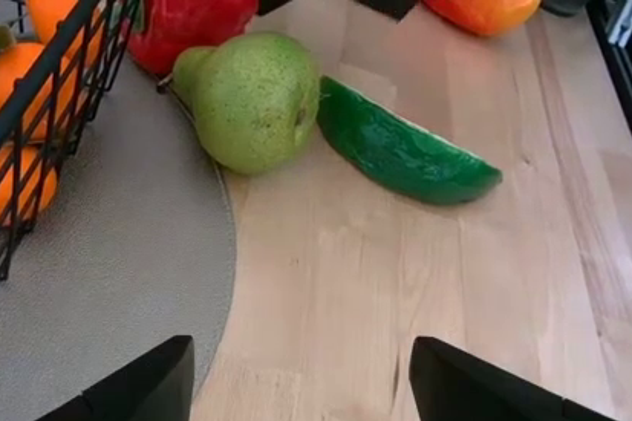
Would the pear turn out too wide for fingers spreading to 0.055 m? yes
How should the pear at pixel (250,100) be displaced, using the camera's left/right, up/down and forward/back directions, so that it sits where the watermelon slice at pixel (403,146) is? right: 0.097 m, down: 0.008 m, forward: 0.057 m
